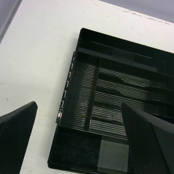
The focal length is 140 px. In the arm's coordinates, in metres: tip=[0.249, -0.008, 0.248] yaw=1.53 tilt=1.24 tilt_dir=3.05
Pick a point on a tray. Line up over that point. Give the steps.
Tray: at (126, 45)
Spot straight below the gripper: (66, 132)
Gap right in the picture ≈ 0.181 m
Gap up in the picture ≈ 0.276 m
Picture right, in the arm's axes = (cos(yaw), sin(yaw)) = (cos(1.53), sin(1.53)) = (0.041, 0.999)
Picture up, in the arm's axes = (-sin(yaw), cos(yaw)) = (-0.999, 0.041)
Move = gap right × picture right + gap up × picture up = 0.181 × (0.041, 0.999) + 0.276 × (-0.999, 0.041) = (-0.268, 0.192) m
New position = tip + move = (0.249, -0.008) + (-0.268, 0.192) = (-0.019, 0.184) m
Distance to move = √((-0.268)² + 0.192²) = 0.330 m
Lined up before moving (within 0.02 m)? 0.330 ≥ 0.02, so no
